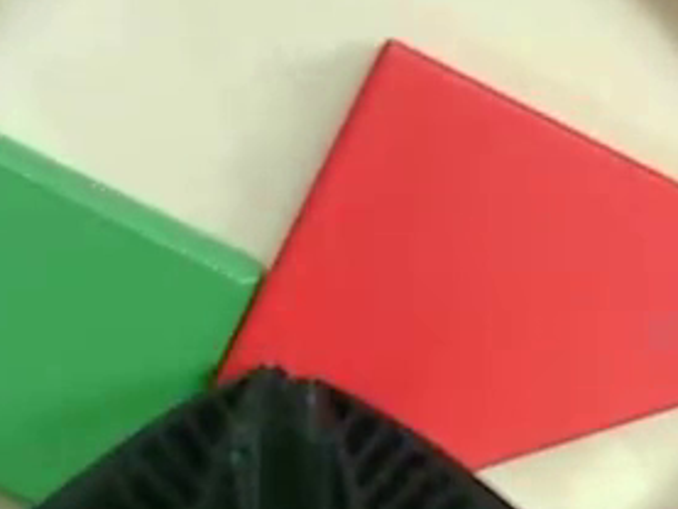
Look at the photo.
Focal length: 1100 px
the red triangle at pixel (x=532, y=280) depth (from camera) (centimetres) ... 12
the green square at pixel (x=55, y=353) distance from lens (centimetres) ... 12
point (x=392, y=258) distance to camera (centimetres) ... 12
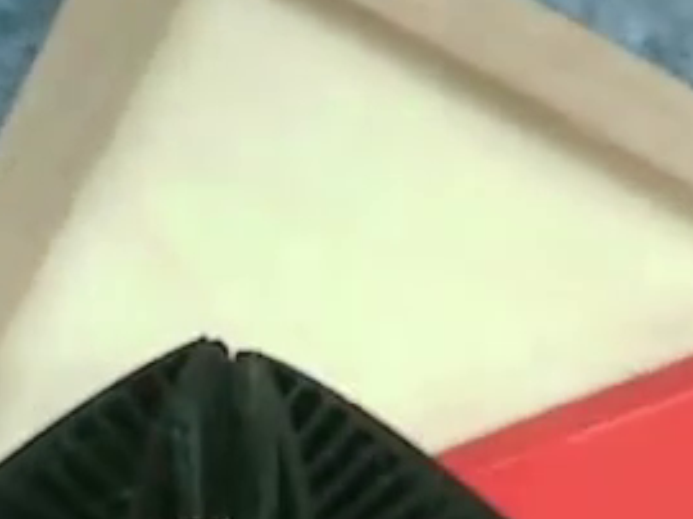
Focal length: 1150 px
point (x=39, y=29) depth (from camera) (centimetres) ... 14
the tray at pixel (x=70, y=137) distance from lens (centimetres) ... 13
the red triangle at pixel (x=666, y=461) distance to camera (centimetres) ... 14
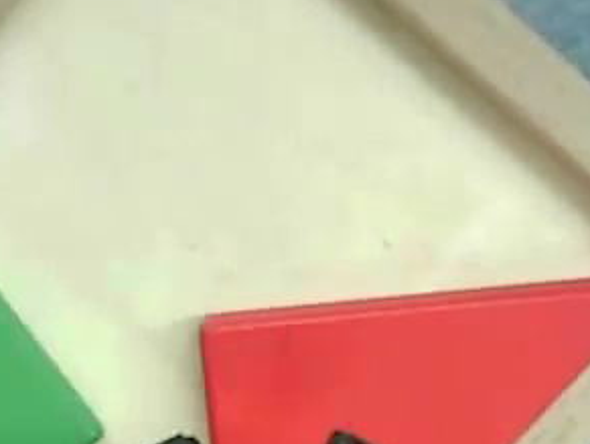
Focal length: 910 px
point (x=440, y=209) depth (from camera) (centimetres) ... 14
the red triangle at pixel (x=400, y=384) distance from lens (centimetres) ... 14
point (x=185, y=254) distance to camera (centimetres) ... 14
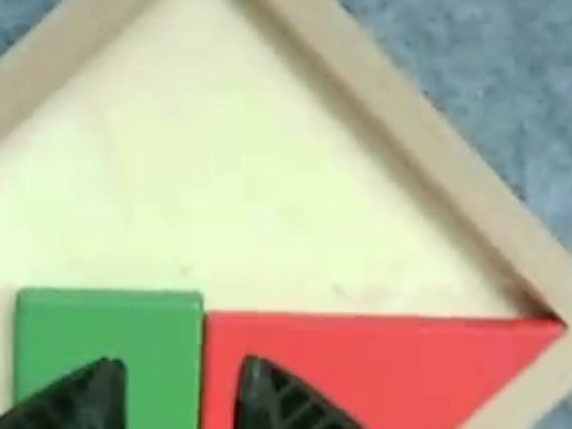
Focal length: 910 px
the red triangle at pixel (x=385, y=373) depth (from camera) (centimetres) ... 18
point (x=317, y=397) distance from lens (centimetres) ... 11
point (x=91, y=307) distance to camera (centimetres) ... 17
